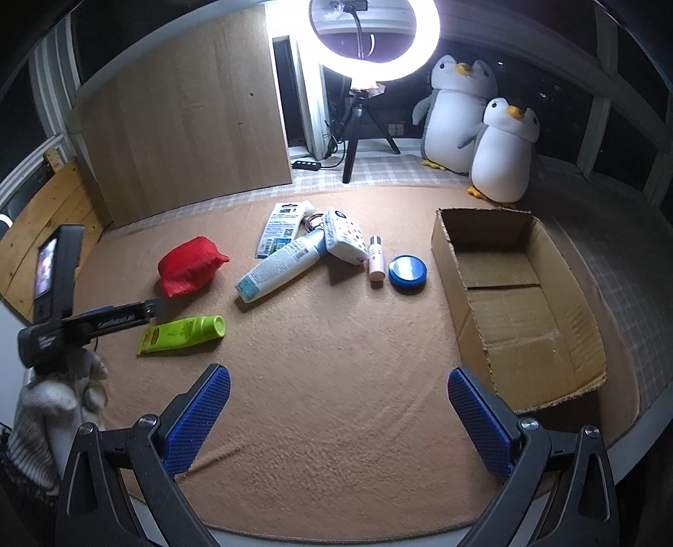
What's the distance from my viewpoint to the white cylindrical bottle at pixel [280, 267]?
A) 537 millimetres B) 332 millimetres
B
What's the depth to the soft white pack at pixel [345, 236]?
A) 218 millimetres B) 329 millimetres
B
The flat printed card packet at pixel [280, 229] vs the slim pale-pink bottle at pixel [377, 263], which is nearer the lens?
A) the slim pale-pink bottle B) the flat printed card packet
A
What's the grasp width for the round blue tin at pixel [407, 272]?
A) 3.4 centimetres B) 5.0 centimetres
B
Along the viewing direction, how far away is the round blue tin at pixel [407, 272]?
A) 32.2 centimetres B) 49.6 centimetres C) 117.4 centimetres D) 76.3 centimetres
A
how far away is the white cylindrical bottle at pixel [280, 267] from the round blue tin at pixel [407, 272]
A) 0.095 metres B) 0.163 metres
B
